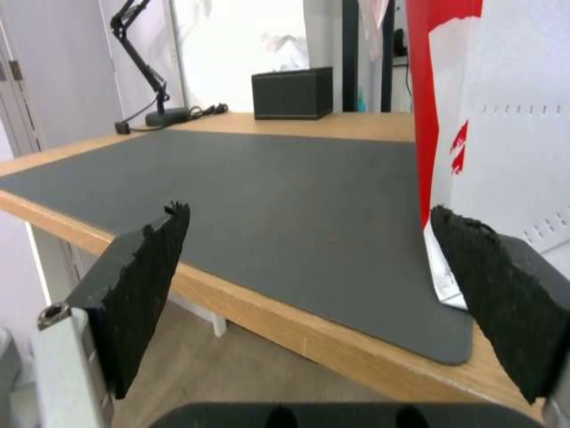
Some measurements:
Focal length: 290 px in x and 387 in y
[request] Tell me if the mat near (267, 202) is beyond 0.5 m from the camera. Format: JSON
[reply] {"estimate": false}
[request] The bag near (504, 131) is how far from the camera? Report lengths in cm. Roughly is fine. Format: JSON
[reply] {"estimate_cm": 17}
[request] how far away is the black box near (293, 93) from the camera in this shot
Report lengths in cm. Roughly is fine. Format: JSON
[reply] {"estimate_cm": 78}
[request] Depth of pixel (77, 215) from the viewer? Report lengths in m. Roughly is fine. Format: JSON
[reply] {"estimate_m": 0.41}
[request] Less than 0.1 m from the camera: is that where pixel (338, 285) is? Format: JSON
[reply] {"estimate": false}
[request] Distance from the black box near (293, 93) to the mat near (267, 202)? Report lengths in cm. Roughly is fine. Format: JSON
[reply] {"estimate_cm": 45}
